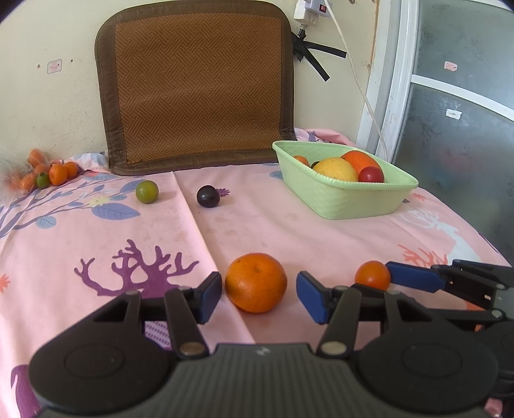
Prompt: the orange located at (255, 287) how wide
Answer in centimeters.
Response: 3.9 centimeters

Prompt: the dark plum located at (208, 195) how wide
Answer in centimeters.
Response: 2.5 centimeters

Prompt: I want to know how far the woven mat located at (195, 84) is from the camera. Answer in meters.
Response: 0.370 meters

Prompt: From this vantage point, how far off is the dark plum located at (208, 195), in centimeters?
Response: 25.0 centimeters

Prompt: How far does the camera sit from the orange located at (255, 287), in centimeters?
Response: 13.8 centimeters

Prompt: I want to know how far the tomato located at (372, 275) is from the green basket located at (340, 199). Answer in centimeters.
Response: 9.8 centimeters

